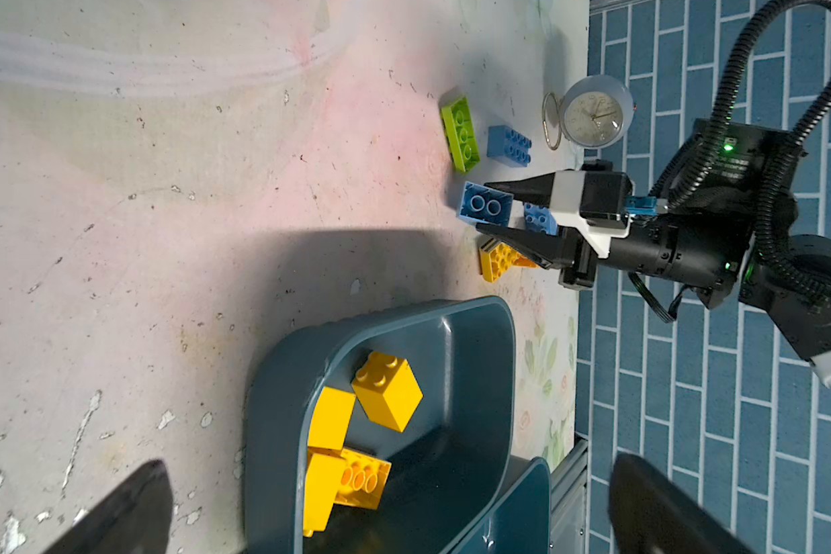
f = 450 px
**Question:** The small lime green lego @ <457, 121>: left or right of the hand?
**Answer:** right

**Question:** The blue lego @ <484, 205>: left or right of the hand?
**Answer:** right

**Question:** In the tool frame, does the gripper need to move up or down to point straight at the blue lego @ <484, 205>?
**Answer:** down

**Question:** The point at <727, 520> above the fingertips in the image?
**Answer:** no

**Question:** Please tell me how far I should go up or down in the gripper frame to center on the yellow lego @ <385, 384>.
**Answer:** down: 6.2 in

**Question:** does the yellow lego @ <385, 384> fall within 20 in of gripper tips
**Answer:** yes

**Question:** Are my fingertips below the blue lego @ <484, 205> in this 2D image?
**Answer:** yes

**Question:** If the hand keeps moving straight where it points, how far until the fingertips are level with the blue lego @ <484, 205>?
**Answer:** approximately 11.6 in

